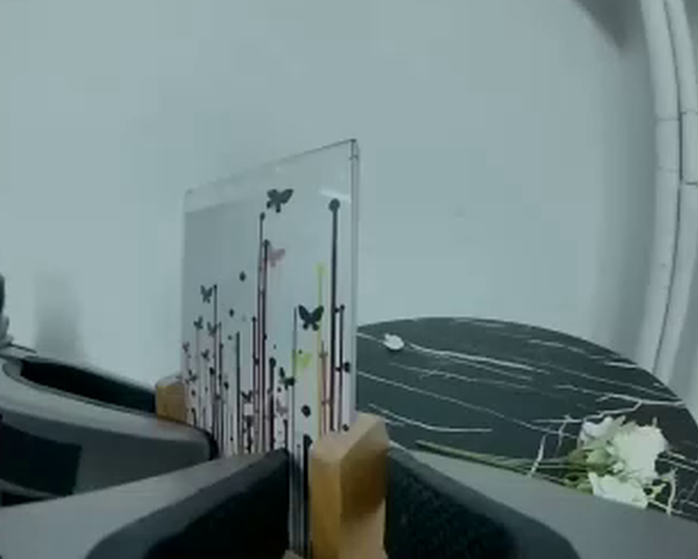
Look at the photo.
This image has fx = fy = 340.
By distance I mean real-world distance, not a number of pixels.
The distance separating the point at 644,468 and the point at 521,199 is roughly 76.2 cm.
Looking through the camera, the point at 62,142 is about 69.7 cm away.
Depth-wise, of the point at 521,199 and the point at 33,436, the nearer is the point at 33,436.
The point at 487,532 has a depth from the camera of 6.2 cm.
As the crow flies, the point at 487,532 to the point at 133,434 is 10.8 cm.
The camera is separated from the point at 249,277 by 12.0 cm.
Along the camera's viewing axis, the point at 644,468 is 27.7 cm out.
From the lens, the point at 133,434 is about 9.6 cm away.
